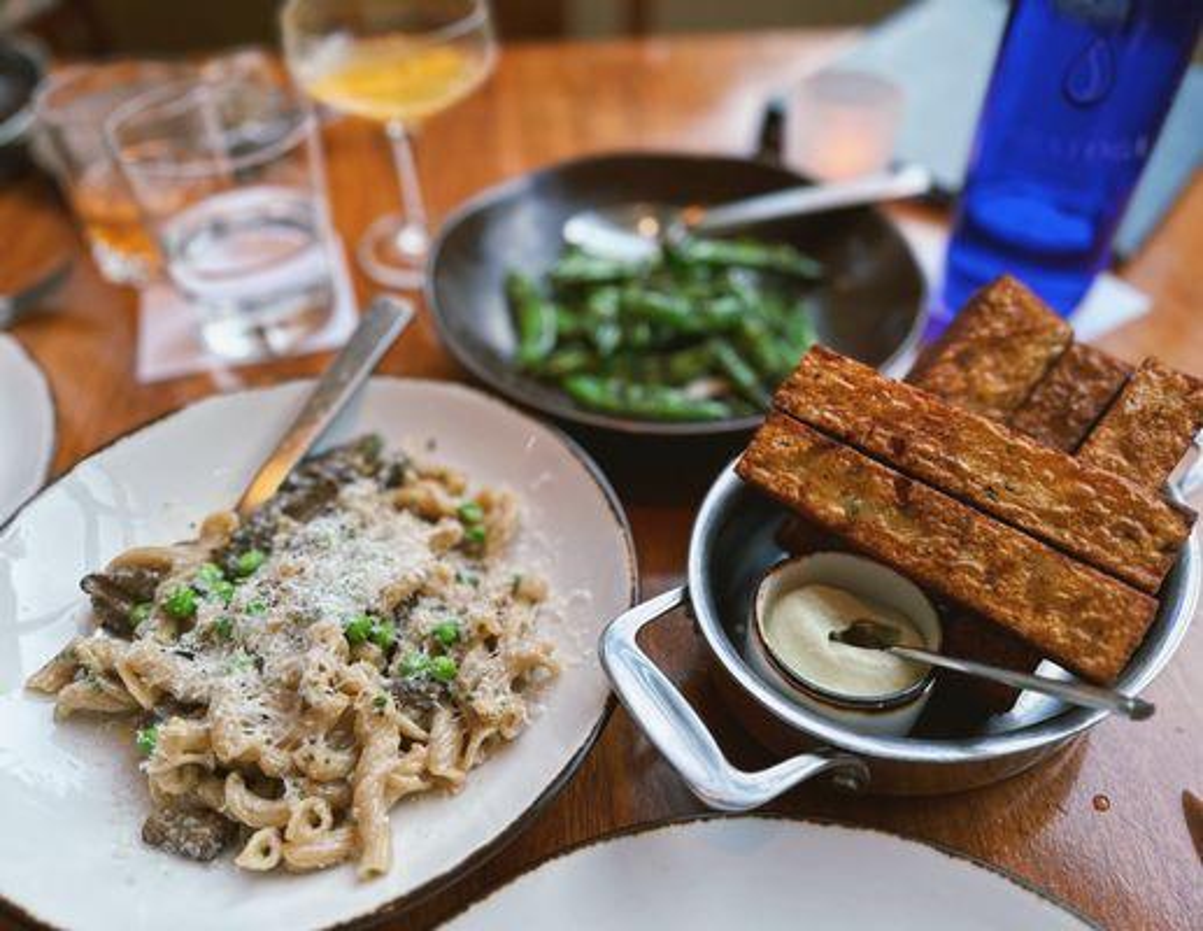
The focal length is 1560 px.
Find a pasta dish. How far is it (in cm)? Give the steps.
Position in the image: (312, 659)
Edges: (57, 715), (531, 576)
Size in pixels = sqrt((531 - 57)^2 + (715 - 576)^2) = 494 px
Real size: about 16.1 cm
Distance from the camera = focal length * real size / size in pixels = 1560 * 16.1 / 494 = 50.8 cm
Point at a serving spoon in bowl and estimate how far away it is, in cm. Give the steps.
Position in the image: (680, 222)
Edges: (564, 236), (927, 180)
Size in pixels = sqrt((927 - 564)^2 + (236 - 180)^2) = 367 px
Real size: about 17.6 cm
Distance from the camera = focal length * real size / size in pixels = 1560 * 17.6 / 367 = 74.8 cm
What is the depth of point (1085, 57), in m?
0.61
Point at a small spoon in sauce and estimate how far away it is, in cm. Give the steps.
Position in the image: (994, 673)
Edges: (831, 631), (1152, 713)
Size in pixels = sqrt((1152 - 831)^2 + (713 - 631)^2) = 331 px
Real size: about 10.3 cm
Distance from the camera = focal length * real size / size in pixels = 1560 * 10.3 / 331 = 48.5 cm
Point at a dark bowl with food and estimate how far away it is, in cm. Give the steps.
Position in the image: (534, 257)
Edges: (426, 294), (920, 299)
Size in pixels = sqrt((920 - 426)^2 + (299 - 294)^2) = 494 px
Real size: about 22.3 cm
Distance from the camera = focal length * real size / size in pixels = 1560 * 22.3 / 494 = 70.4 cm
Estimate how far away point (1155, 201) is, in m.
0.76
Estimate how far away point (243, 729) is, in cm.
48.2
